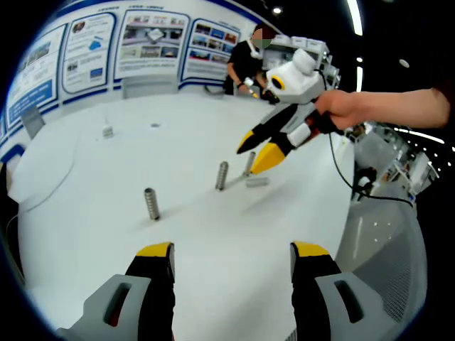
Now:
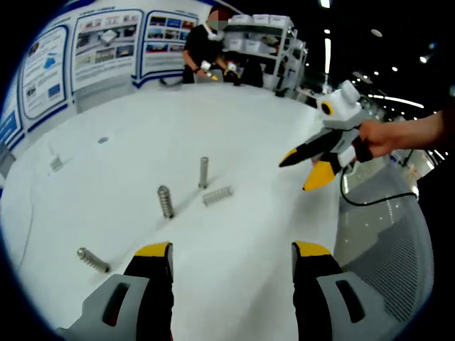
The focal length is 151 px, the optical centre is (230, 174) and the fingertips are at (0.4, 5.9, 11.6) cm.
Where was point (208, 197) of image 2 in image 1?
[250, 183]
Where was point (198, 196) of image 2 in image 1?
[243, 180]
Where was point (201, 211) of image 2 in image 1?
[243, 191]
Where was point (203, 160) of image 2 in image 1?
[252, 154]
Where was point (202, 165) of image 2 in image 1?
[250, 158]
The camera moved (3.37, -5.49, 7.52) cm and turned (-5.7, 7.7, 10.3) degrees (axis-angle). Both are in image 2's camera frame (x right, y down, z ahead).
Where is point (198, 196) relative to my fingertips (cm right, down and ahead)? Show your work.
In image 1: (243, 180)
Lens distortion: small
Without the rotation = (243, 180) rotated by (5.7, -7.7, -10.3) degrees = (222, 164)
Shift in y = 164 - 196 = -32 px
Pixels from centre = 164 - 174 = -10 px
Depth = (focal length * move down - pixels from centre * move ahead) / shift = (151 * (-5.49) - (-10) * 7.52) / (-32) = (-828.99 - (-75.2)) / (-32) = -753.79 / (-32) = 23.6 cm
Right of the camera: about -5.0 cm
Down from the camera: about 3.6 cm
Offset = (right, down, depth) - fingertips = (-5.0, 3.6, 23.6) - (0.4, 5.9, 11.6) = (-5.4, -2.3, 12.0) cm
Would the fingertips close on that exact spot? no
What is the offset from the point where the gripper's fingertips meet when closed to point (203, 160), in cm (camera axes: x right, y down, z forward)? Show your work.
In image 1: (252, 154)
Lens distortion: small
Without the rotation = (252, 154) rotated by (5.7, -7.7, -10.3) degrees = (227, 137)
Shift in x = 227 - 203 = 24 px
Pixels from centre = 227 - 230 = -3 px
Depth = (focal length * move right - pixels from centre * move ahead) / shift = (151 * 3.37 - (-3) * 7.52) / 24 = (508.87 - (-22.56)) / 24 = 531.43 / 24 = 22.1 cm
Right of the camera = (x - centre x) * depth / focal length = (203 - 230) * 22.1 / 151 = -4.0 cm
Down from the camera = (y - centre y) * depth / focal length = (160 - 174) * 22.1 / 151 = -2.0 cm
Offset = (right, down, depth) - fingertips = (-4.0, -2.0, 22.1) - (0.4, 5.9, 11.6) = (-4.4, -7.9, 10.5) cm
Would the fingertips close on that exact spot? no
